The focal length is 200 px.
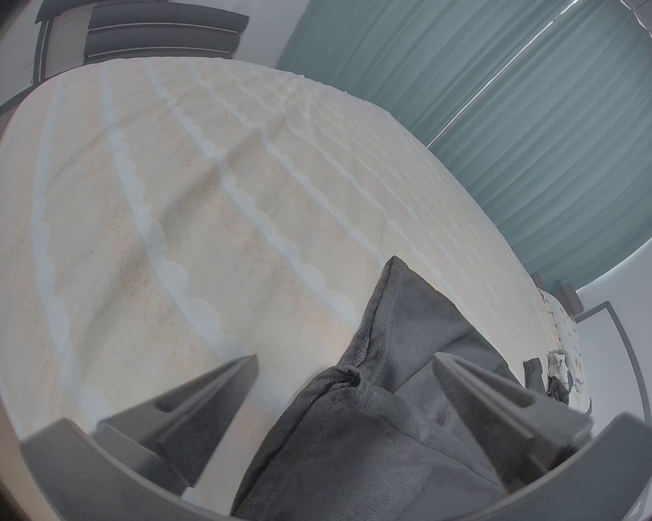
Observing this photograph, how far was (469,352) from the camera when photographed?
0.183 metres

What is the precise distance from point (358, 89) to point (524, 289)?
5.702 feet

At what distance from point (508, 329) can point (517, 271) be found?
0.591 metres

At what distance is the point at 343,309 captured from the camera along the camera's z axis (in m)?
0.151

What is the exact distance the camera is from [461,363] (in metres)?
0.072

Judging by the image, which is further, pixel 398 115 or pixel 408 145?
pixel 398 115

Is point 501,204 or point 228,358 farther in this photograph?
point 501,204

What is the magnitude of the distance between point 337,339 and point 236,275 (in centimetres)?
8.0

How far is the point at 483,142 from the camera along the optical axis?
993 millimetres

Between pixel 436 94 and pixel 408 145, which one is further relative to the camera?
pixel 436 94

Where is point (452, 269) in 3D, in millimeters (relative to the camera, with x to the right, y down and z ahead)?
(201, 15, 286)

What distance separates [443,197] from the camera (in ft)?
1.640

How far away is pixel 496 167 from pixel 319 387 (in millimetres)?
1639

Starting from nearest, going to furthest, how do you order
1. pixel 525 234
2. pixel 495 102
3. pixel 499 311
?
pixel 499 311 → pixel 495 102 → pixel 525 234

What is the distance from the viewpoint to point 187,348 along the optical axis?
0.091 metres

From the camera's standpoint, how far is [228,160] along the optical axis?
0.168 meters

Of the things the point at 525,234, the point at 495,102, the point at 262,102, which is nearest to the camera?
the point at 262,102

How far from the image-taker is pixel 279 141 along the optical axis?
22.9 cm

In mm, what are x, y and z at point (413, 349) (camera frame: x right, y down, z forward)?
(68, 71, 143)

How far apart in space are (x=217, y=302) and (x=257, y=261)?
3.9 centimetres

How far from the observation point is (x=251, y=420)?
0.281ft

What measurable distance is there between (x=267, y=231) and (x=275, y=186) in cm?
5.7

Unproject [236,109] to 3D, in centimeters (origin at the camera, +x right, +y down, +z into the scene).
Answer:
(-12.7, -20.7, 22.9)
